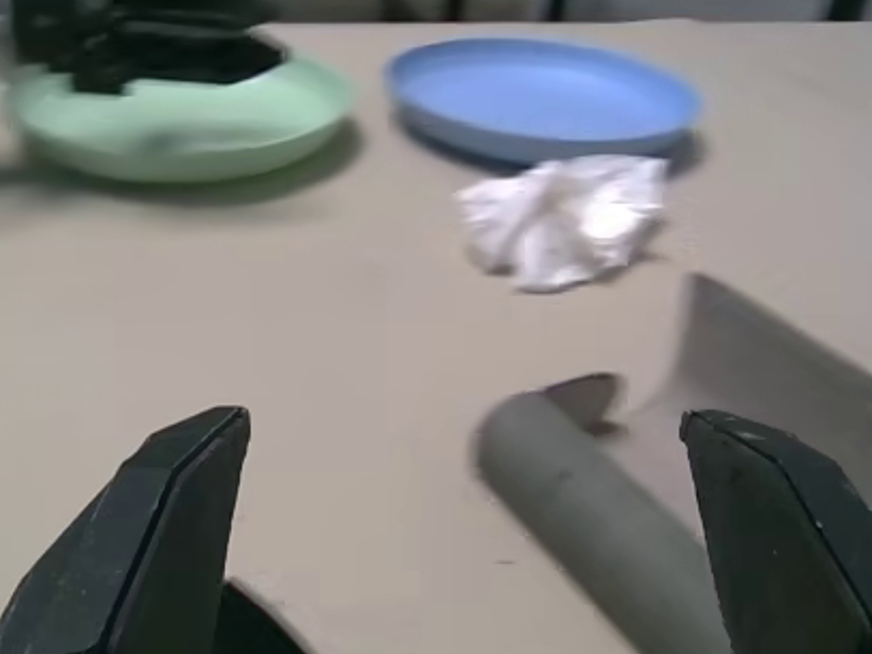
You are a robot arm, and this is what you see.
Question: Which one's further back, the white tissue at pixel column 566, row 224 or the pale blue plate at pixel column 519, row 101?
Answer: the pale blue plate

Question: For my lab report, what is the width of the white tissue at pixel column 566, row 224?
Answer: roughly 5.3 centimeters

